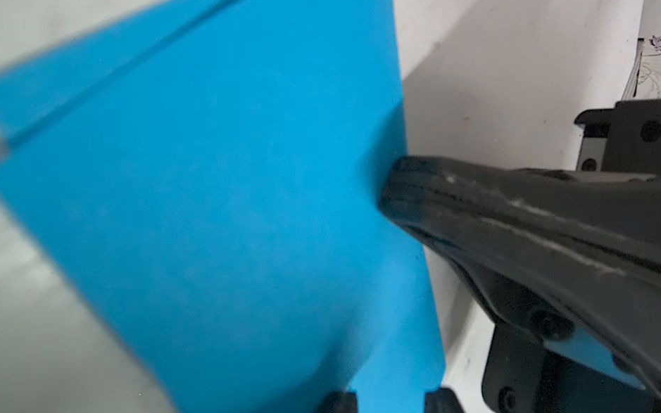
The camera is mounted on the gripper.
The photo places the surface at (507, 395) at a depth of 16 cm.
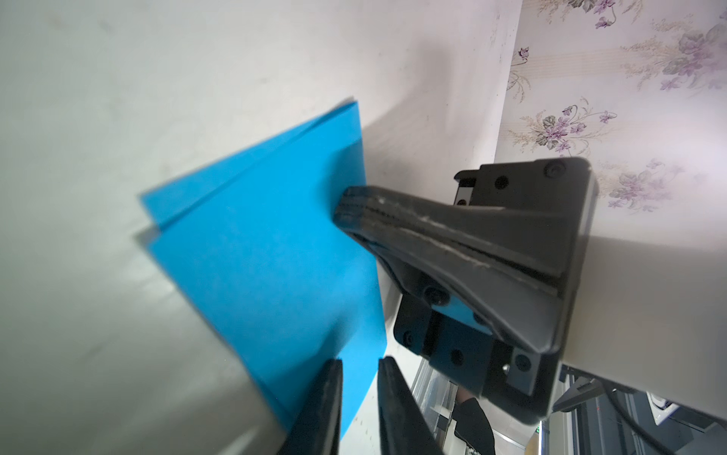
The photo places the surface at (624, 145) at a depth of 55 cm.
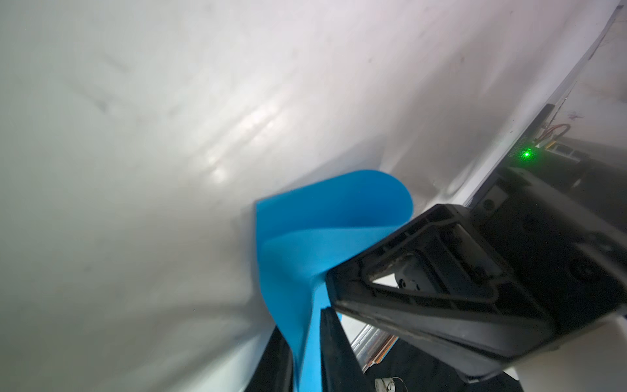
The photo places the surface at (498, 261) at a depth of 11 cm.
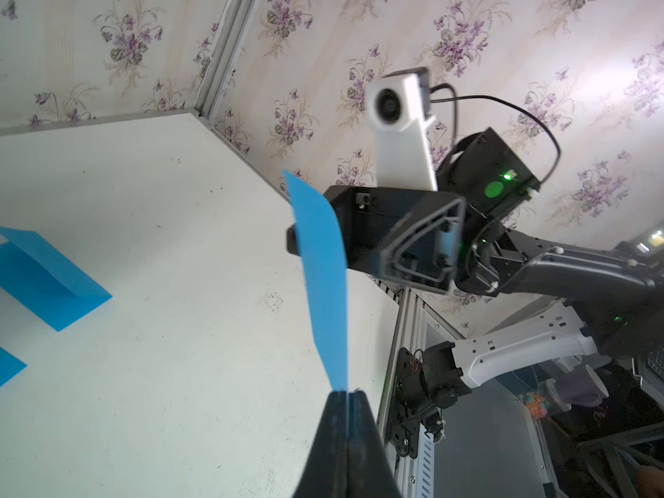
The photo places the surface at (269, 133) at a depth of 79 cm.
